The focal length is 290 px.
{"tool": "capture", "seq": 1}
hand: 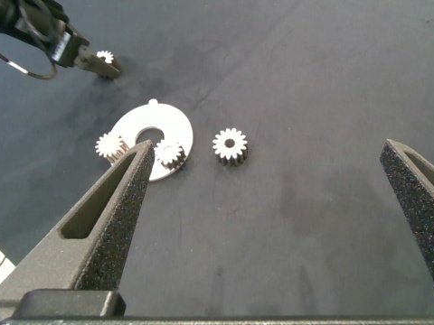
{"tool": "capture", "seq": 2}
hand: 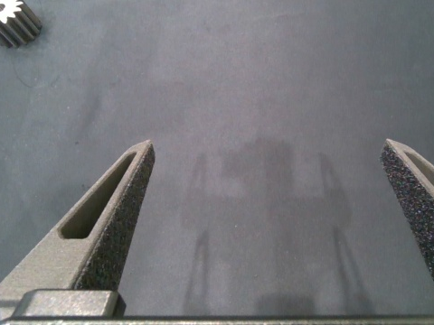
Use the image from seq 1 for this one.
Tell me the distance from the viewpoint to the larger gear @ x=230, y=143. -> 441 millimetres
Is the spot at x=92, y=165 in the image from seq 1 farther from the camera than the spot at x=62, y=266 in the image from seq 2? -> Yes
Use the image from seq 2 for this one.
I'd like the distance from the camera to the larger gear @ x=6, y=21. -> 321 millimetres
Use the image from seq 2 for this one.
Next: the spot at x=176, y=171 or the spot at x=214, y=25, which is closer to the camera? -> The spot at x=176, y=171
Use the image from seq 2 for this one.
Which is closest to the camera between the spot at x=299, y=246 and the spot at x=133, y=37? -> The spot at x=299, y=246
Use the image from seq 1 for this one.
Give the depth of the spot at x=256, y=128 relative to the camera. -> 473 millimetres
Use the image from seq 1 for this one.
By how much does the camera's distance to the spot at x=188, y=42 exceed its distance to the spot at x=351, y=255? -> 204 millimetres
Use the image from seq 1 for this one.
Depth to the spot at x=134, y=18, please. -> 630 millimetres
